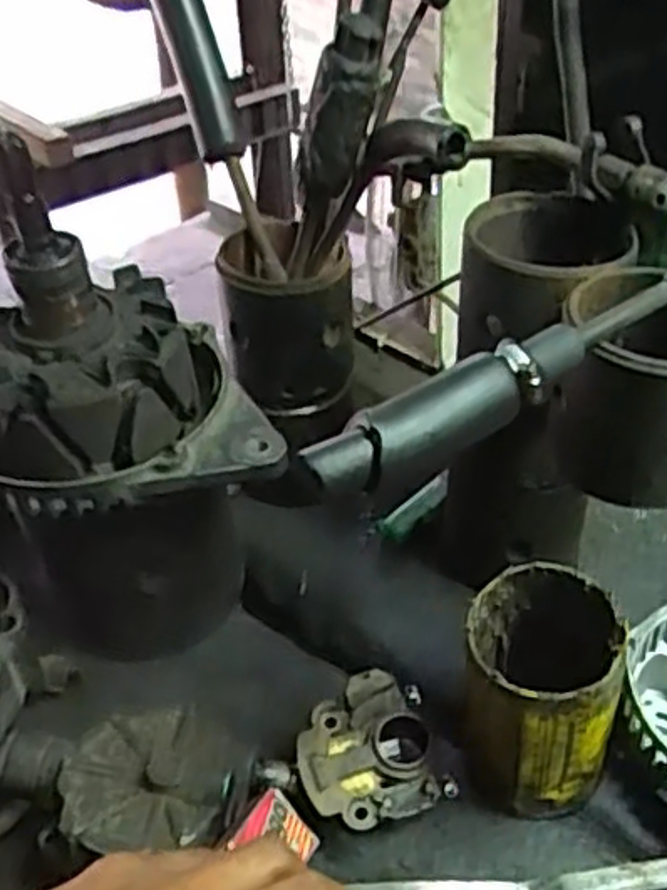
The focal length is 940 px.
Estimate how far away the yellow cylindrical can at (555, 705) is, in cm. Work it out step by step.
Edge pixels: (547, 562), (542, 818)
Real span ≈ 12.7 cm
Span in pixels = sqrt((547 - 542)^2 + (818 - 562)^2) = 256 px
Depth = focal length * real span / span in pixels = 940 * 12.7 / 256 = 46.6 cm
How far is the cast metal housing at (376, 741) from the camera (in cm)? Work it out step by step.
Edge pixels: (350, 677), (421, 814)
Real span ≈ 8.0 cm
Span in pixels = sqrt((421 - 350)^2 + (814 - 677)^2) = 154 px
Depth = focal length * real span / span in pixels = 940 * 8.0 / 154 = 48.8 cm
